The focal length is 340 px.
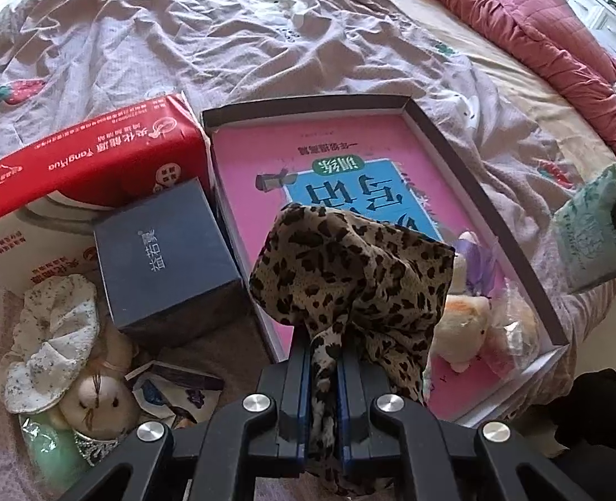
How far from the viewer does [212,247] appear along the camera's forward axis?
0.181m

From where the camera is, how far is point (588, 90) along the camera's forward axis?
0.508 meters

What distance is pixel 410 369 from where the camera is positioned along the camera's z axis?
11.3cm

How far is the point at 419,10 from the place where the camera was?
62.4 centimetres

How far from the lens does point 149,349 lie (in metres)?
0.193

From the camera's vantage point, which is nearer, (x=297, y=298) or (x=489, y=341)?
(x=297, y=298)

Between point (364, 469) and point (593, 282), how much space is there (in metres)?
0.172

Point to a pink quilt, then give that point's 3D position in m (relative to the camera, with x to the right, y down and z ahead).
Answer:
(524, 8), at (0.539, -0.616, 0.574)

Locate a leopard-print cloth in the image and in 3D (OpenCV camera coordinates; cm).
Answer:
(357, 270), at (1.5, 0.6, 10.3)

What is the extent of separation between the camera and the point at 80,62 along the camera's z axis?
32.6 cm

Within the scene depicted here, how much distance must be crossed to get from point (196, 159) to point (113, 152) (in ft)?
0.175

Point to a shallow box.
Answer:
(472, 195)

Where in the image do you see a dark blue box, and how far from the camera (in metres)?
(167,259), 0.174 metres

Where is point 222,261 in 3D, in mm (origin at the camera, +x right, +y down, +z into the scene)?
(-45, 6, 177)

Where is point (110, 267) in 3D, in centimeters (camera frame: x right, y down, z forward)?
(-10.9, 1.0, 16.8)

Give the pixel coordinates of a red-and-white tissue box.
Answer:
(77, 187)

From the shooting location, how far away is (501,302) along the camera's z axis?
21.6 centimetres

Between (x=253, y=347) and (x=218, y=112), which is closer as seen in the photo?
(x=253, y=347)

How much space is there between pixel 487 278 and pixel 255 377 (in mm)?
176

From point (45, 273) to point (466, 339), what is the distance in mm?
291

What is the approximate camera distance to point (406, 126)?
0.346m

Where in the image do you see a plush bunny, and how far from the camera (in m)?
[97, 399], 0.140 m

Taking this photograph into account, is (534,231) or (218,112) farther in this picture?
(534,231)
